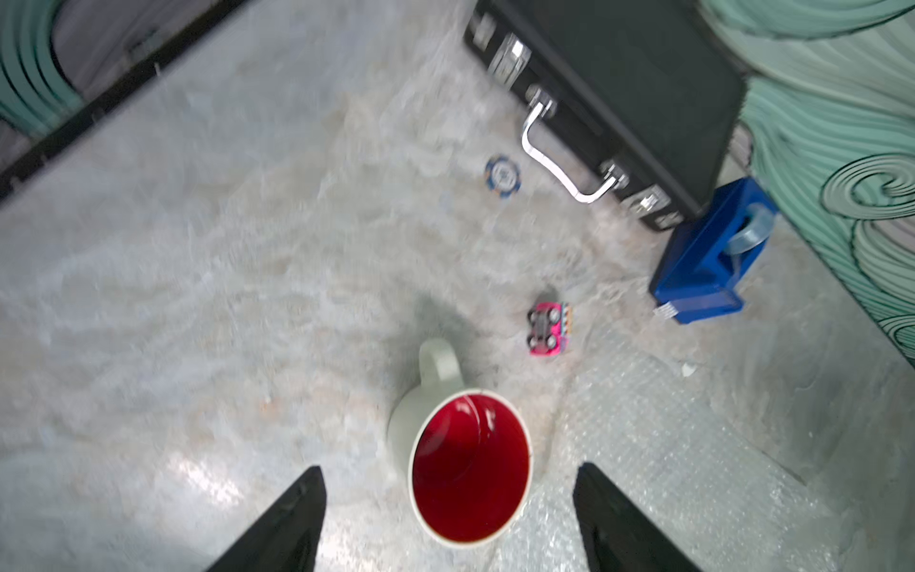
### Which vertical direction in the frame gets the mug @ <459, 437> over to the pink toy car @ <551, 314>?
up

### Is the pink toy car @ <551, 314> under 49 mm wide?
yep

